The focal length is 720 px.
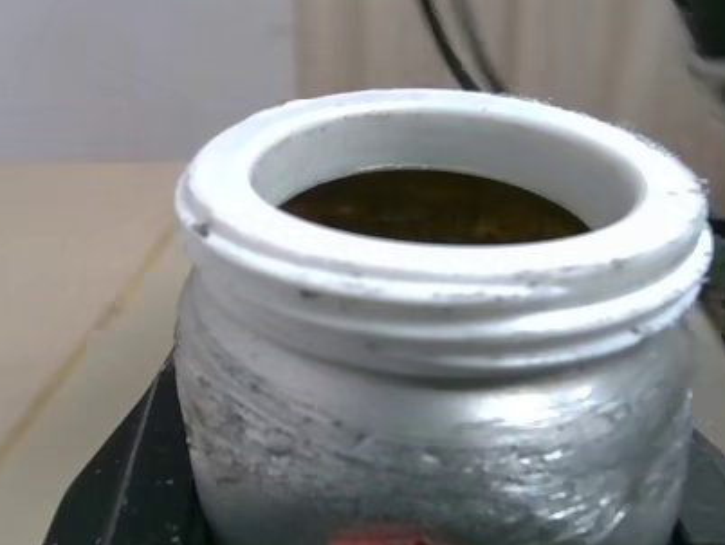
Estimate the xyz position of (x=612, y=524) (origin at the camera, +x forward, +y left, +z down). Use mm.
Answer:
(56, -20, 20)

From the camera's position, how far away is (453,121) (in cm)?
6.9

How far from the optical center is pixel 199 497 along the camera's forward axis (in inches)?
2.41

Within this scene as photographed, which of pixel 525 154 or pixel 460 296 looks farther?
pixel 525 154

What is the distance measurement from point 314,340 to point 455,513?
17 mm

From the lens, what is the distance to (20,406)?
0.355 metres

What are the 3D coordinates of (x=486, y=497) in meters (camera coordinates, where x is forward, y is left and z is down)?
(0.052, -0.009, 0.017)

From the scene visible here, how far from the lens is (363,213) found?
73mm

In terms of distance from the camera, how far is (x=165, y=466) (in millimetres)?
64

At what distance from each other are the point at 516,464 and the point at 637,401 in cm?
1.1

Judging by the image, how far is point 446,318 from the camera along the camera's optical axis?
0.049 meters

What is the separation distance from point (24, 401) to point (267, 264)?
0.359 m

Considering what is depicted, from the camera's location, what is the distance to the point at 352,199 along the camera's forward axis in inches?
2.87

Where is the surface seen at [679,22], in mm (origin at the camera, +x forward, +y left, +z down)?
(283, -121, -96)

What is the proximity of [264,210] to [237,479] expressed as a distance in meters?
0.022

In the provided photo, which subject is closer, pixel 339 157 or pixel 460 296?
pixel 460 296

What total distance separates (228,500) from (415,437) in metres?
0.018

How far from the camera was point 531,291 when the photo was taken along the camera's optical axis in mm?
49

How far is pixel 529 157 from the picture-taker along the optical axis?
0.069m

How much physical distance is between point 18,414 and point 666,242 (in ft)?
1.192
